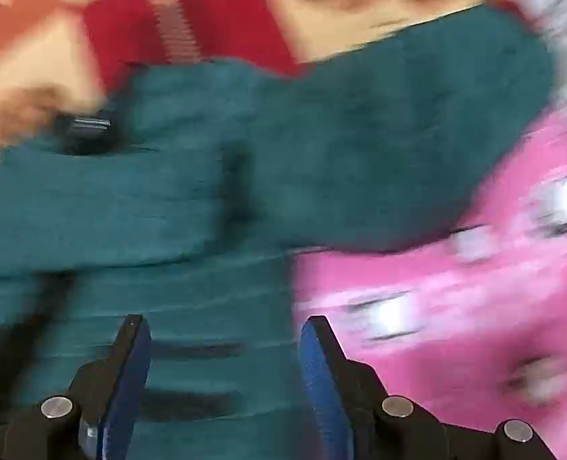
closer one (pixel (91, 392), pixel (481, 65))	pixel (91, 392)
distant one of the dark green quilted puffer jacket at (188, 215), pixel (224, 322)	the dark green quilted puffer jacket at (188, 215)
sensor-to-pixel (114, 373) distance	8.3cm
